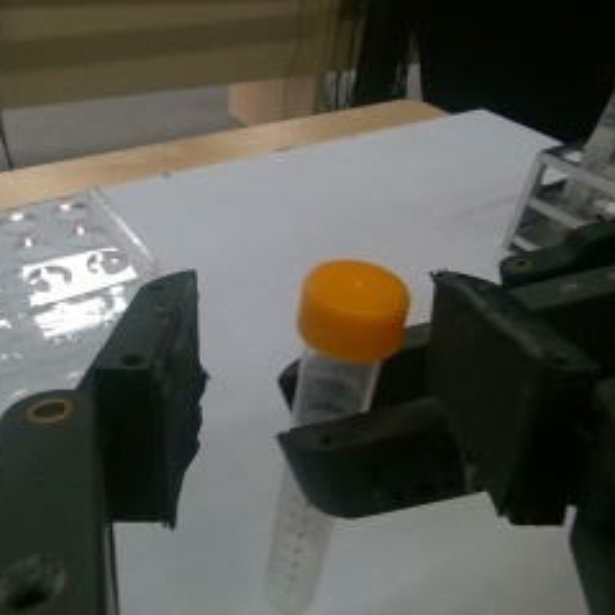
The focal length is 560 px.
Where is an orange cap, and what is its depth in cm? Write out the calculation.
Pixel: (354, 298)
Edges: (300, 302), (404, 319)
Size in pixels = √((404 − 300)² + (319 − 302)²) = 105 px
Real size ≈ 2.0 cm
Distance = focal length × real size / size in pixels = 560 × 2.0 / 105 = 10.7 cm
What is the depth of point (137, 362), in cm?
7.6
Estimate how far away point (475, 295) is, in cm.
8.7
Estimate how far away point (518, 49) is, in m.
1.18
